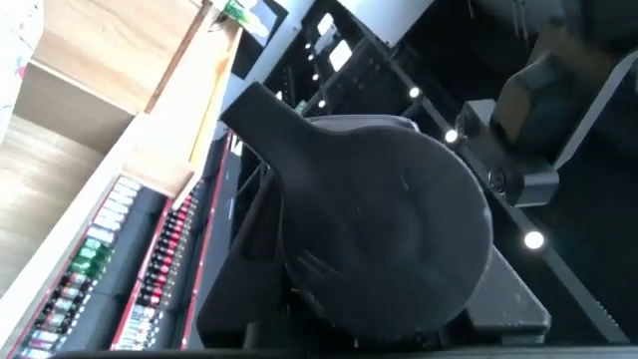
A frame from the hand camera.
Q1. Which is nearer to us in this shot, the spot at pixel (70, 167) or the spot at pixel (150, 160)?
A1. The spot at pixel (70, 167)

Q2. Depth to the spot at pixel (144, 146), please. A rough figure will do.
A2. 34 inches

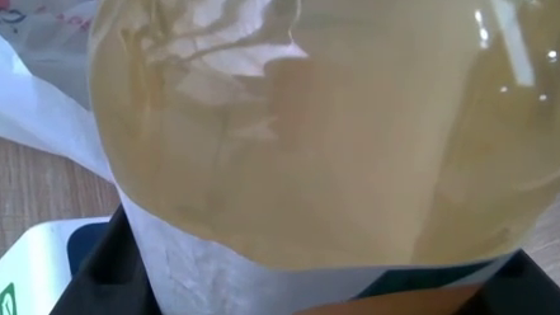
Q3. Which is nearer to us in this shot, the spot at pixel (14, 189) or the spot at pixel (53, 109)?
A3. The spot at pixel (53, 109)

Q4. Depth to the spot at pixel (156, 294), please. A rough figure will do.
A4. 3 inches

